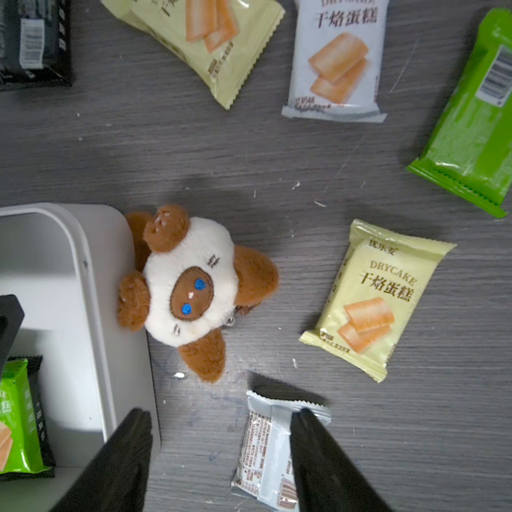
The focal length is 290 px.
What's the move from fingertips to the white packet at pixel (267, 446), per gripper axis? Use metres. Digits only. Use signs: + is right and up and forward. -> [0.024, -0.099, 0.054]
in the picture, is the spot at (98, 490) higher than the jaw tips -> no
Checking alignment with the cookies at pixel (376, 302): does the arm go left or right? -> right
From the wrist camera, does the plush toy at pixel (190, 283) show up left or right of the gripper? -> left
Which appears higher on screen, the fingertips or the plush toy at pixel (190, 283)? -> the plush toy at pixel (190, 283)
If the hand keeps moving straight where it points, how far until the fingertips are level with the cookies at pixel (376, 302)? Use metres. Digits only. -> 0.076
